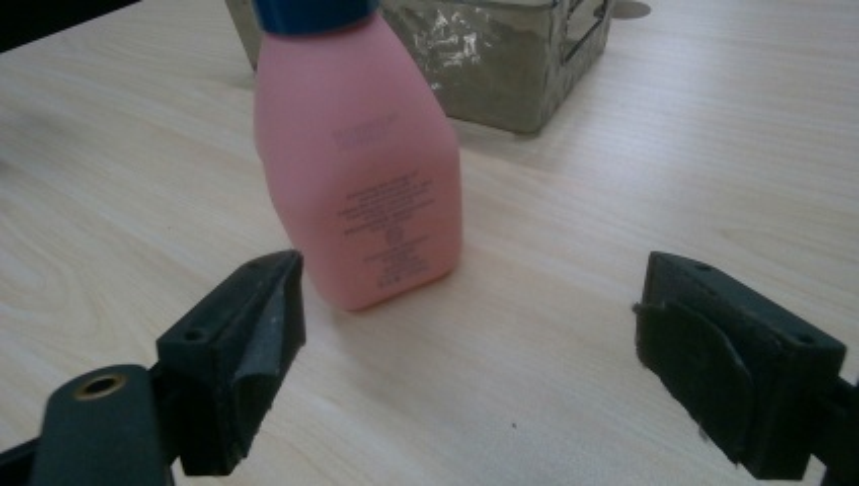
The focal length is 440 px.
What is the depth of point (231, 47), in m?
0.42
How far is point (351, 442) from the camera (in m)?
0.16
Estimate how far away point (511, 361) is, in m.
0.17
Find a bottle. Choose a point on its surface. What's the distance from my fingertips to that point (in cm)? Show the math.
Where the fingertips would meet: pixel (463, 268), depth ≈ 11.2 cm
Bottle: pixel (365, 191), depth ≈ 15.0 cm
Forward = object depth − fingertip depth = 15.0 − 11.2 = 3.8 cm
Right of the fingertips ≈ -3.0 cm
Down from the fingertips ≈ -2.4 cm
Distance = √(forward² + right² + down²) = √(3.8² + (-3.0)² + (-2.4)²) = 5.4 cm
